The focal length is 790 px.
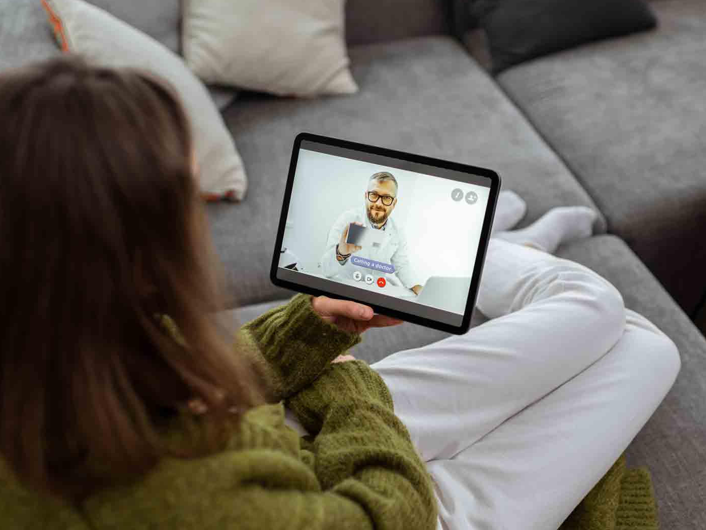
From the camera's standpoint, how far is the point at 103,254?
2.01ft

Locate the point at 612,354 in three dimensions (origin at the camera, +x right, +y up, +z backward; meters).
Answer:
(0.39, -0.14, -1.18)

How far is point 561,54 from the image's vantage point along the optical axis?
2.12 meters

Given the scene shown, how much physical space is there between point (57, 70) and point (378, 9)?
1651 mm

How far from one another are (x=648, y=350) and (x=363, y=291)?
453mm

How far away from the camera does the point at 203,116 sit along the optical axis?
5.30ft

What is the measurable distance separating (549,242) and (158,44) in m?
0.90

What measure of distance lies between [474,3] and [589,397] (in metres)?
1.35

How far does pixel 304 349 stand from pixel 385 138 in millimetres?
869

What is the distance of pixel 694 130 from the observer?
1809 millimetres

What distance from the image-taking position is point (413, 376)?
112cm

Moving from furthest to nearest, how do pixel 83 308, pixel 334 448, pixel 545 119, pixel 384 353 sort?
pixel 545 119
pixel 384 353
pixel 334 448
pixel 83 308

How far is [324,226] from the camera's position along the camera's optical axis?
1.12 meters

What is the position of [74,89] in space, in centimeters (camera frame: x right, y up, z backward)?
(-21, 13, -62)

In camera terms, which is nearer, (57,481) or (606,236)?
(57,481)

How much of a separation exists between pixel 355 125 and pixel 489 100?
354mm

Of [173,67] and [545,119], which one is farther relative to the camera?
[545,119]

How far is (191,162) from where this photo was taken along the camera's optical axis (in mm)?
684

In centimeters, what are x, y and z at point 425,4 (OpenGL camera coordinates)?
(20, 72, -222)

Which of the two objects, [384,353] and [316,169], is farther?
[384,353]

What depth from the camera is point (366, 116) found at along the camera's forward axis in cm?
189

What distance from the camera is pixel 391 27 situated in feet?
7.24

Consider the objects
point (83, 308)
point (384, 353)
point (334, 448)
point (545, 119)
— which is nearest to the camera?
point (83, 308)
